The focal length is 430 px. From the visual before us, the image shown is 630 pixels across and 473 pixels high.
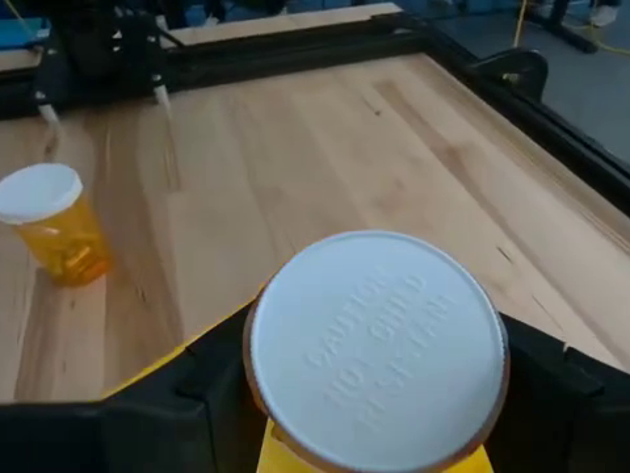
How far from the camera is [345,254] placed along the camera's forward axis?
77 mm

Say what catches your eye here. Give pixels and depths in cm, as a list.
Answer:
- white cap [376,348]: 6.7 cm

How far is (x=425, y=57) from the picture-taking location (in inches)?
19.86

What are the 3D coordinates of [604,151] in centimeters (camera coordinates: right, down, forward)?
(23.5, -6.9, 33.6)

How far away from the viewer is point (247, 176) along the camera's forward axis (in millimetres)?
350

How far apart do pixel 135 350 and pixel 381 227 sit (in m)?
0.17

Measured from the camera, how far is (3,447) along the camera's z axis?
3.7 centimetres

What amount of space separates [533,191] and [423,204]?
9.0cm

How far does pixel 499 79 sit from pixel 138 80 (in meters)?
0.37

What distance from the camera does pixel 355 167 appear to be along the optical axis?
355 millimetres

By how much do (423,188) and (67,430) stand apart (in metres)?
0.32

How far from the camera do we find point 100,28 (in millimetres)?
403

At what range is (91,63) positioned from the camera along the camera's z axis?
41.8cm

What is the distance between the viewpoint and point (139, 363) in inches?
9.26

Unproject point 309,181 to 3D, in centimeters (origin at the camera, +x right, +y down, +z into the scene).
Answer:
(-0.4, -4.3, 34.2)

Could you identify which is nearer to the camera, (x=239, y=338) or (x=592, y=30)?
(x=239, y=338)

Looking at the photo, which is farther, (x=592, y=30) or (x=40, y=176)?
(x=592, y=30)

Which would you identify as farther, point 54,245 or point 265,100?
point 265,100
